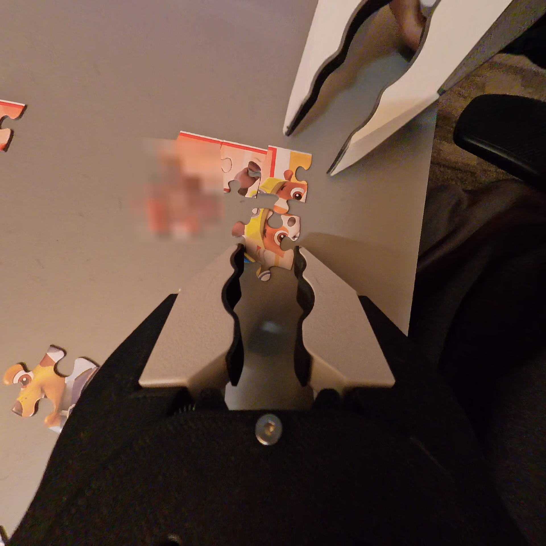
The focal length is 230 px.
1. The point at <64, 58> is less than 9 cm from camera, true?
no
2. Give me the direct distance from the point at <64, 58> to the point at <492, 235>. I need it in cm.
They're about 38.7 cm apart.
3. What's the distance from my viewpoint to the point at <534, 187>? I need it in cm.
Close to 25.1 cm.
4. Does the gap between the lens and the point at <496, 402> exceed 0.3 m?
no
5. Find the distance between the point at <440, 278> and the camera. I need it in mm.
202 mm or so.
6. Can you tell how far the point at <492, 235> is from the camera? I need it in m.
That's 0.216 m.
